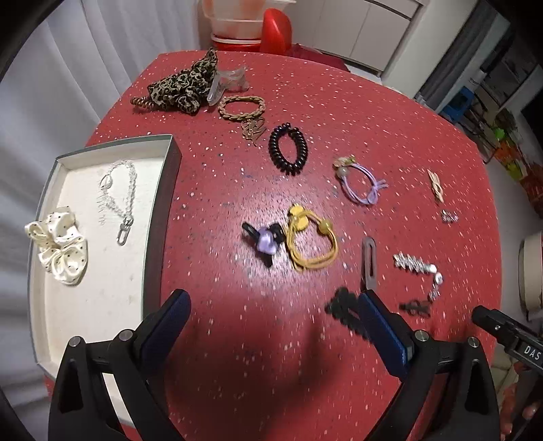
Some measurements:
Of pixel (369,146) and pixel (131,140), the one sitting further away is pixel (369,146).
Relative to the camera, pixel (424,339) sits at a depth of 6cm.
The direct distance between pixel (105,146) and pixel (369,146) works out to 32cm.
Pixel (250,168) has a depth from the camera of 21cm.
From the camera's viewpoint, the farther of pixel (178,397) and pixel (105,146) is pixel (105,146).
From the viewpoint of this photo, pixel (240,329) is 17cm away.
